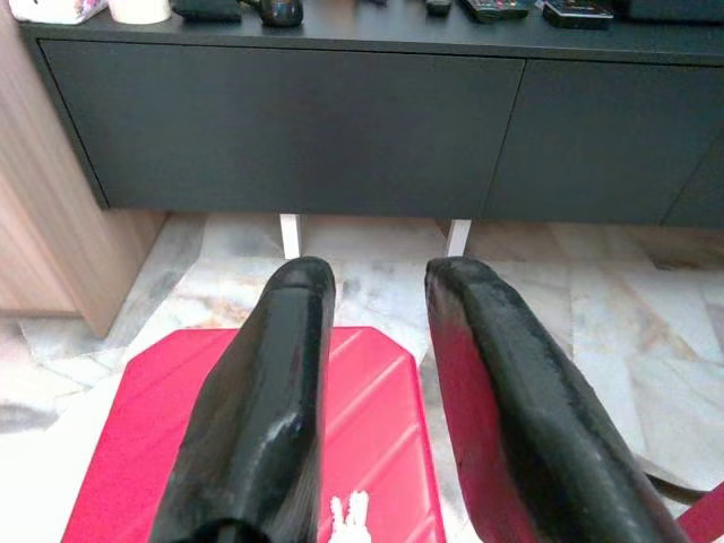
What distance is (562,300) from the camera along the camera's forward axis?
1064mm

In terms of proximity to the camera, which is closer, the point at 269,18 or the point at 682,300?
the point at 269,18

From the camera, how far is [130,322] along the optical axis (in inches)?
39.35

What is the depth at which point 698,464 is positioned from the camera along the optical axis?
811mm

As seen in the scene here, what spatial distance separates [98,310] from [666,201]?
1186 mm

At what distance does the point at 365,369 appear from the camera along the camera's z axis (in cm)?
41.3

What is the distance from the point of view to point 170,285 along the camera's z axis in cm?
108.1

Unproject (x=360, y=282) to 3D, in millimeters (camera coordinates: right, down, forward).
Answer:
(12, 37, 1097)

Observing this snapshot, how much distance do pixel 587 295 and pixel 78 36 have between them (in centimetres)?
113.6

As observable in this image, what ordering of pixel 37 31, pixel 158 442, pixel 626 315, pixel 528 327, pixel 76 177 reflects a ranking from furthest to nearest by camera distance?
pixel 626 315
pixel 76 177
pixel 37 31
pixel 158 442
pixel 528 327

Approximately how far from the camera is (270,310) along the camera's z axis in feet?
0.230

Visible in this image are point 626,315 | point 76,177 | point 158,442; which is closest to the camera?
point 158,442

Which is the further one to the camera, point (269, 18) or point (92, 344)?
point (92, 344)

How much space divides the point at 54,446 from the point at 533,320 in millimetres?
970

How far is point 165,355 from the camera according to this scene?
42.2cm

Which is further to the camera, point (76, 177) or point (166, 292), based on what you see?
point (166, 292)

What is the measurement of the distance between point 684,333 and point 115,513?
1.144 m

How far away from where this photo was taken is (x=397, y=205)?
0.920 meters

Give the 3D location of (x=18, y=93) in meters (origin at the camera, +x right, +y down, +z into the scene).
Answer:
(-0.523, -0.271, 0.711)

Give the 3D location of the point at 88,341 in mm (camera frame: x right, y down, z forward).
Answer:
(-562, 157, 962)

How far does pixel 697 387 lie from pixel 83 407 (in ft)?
3.989

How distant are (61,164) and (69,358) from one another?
393mm

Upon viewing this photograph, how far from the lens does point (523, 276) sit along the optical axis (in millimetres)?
1115
